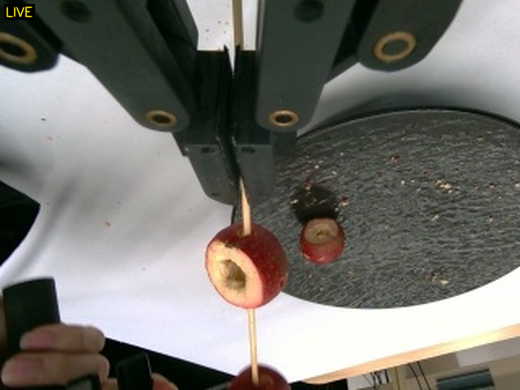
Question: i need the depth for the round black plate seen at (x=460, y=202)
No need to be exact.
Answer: Around 9 inches

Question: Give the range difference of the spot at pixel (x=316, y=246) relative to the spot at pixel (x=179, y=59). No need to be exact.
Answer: Around 6 inches

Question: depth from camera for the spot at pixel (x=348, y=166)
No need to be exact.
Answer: Around 8 inches

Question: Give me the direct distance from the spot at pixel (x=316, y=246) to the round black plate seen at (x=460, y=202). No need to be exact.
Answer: Around 4 inches

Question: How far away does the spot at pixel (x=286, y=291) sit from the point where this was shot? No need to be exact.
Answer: Around 12 inches

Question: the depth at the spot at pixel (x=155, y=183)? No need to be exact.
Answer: Around 10 inches

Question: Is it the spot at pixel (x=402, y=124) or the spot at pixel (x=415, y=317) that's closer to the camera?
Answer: The spot at pixel (x=402, y=124)

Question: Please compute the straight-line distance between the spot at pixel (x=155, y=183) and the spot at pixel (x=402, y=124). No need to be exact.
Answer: Around 6 inches

